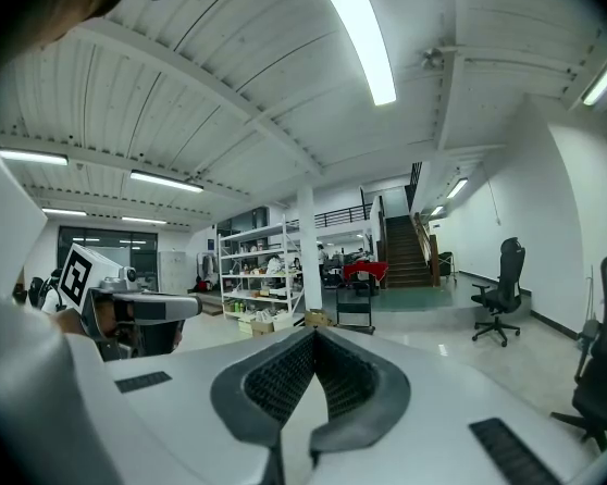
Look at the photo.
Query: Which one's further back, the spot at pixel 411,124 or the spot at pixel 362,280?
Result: My answer is the spot at pixel 362,280.
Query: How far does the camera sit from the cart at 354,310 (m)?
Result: Somewhere near 2.1 meters.
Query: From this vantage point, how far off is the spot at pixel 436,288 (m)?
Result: Roughly 3.0 meters from the viewpoint.
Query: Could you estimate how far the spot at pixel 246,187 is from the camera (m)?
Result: It's roughly 3.5 meters from the lens.
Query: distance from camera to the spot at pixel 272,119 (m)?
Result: Around 1.7 meters.
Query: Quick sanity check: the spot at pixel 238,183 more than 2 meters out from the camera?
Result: yes
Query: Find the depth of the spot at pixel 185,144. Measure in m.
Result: About 1.8 meters.
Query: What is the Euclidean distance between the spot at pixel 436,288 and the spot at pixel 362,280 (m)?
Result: They're about 1.9 meters apart.
